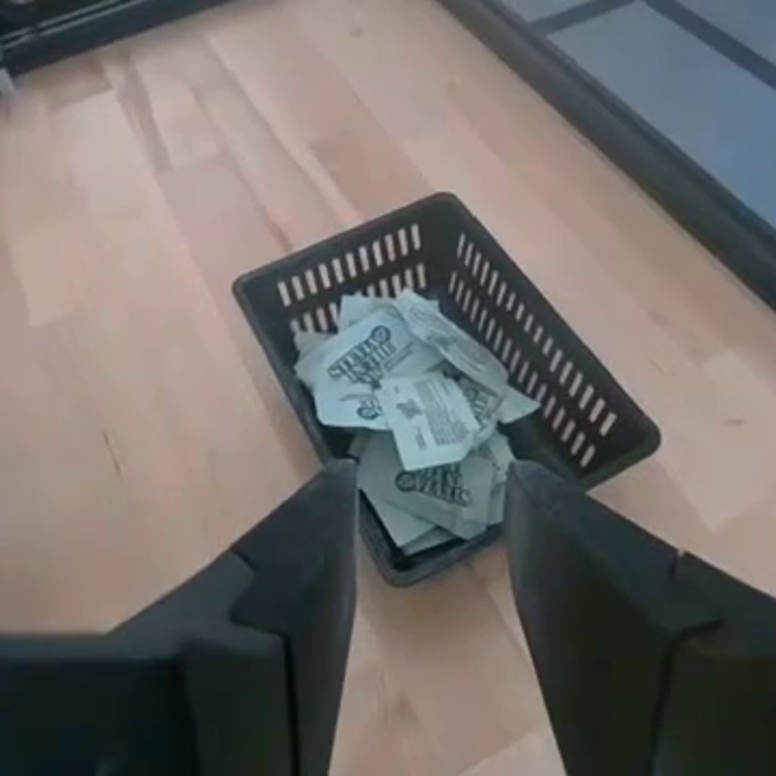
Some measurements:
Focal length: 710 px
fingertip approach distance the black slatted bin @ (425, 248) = 10 inches
